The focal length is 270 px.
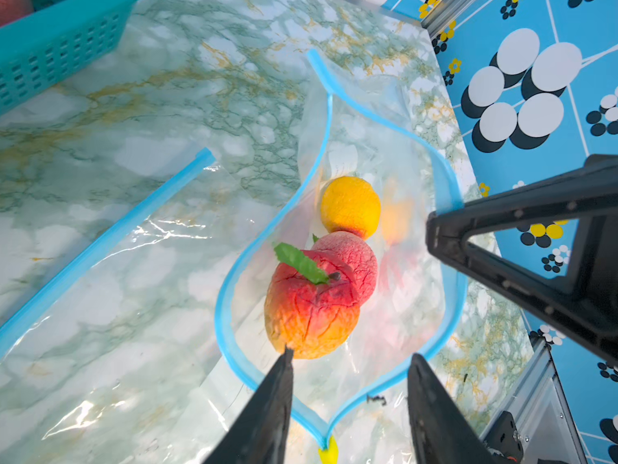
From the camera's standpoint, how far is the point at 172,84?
298 millimetres

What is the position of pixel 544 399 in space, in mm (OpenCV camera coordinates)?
(480, 319, 515)

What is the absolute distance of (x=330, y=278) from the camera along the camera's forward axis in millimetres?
179

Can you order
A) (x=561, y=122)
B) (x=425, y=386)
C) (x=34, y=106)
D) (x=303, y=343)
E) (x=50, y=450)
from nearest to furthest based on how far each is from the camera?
(x=425, y=386), (x=303, y=343), (x=50, y=450), (x=34, y=106), (x=561, y=122)

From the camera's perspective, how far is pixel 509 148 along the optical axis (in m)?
0.527

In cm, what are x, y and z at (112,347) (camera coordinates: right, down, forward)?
(-15.0, 8.3, 24.3)

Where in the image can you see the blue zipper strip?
[224, 296]

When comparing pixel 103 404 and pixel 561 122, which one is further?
pixel 561 122

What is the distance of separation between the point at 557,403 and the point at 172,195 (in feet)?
2.616

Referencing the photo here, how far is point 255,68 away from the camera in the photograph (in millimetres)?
347

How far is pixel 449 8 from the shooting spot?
545mm

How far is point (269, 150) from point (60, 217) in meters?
0.191

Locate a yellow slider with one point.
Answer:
(328, 451)

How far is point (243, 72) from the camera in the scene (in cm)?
33.8

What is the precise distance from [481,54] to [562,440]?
77.9cm

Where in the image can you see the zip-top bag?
(412, 305)

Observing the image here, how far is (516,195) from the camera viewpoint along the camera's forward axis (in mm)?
93

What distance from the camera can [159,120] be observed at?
287 mm

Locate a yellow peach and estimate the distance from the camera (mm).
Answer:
(350,205), 261 mm

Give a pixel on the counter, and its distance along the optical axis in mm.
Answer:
(145, 111), 282 mm

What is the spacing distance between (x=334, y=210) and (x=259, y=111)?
6.41 inches

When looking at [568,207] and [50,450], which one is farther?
[50,450]
